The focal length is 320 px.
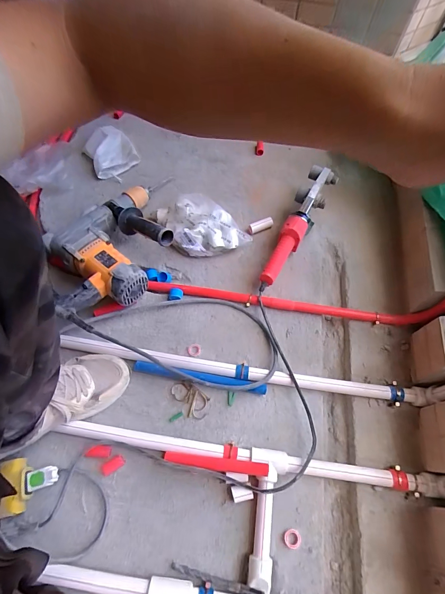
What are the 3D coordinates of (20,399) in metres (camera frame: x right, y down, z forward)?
(-0.245, 0.125, 0.385)

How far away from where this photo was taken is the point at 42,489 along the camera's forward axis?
1.777 feet

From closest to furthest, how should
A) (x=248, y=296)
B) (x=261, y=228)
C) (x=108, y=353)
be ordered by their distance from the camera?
(x=108, y=353), (x=248, y=296), (x=261, y=228)

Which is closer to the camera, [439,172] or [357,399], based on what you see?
[439,172]

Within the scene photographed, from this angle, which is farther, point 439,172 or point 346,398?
point 346,398

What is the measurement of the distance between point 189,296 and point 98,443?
33.4cm

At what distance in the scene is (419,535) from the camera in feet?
1.75

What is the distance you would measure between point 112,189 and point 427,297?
0.80 m

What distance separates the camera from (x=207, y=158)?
84.8 cm

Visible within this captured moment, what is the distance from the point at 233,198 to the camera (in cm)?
86.1

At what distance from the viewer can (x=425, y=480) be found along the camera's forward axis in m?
0.54

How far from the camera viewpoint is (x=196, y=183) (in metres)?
0.85

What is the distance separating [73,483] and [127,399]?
15.8 centimetres

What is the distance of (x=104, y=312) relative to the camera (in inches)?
26.32

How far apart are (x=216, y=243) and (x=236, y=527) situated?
0.55m

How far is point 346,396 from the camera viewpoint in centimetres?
64.2

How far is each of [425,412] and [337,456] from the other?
0.592 ft

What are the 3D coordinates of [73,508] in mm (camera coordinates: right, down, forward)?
(-251, 357, 535)

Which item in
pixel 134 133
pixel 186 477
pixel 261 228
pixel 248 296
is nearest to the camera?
pixel 186 477

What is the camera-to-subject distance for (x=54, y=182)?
796 millimetres

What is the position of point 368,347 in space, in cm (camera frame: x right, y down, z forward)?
(30.5, 10.6, 66.1)

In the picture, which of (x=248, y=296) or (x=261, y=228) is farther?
(x=261, y=228)

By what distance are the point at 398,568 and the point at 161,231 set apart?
0.72 m
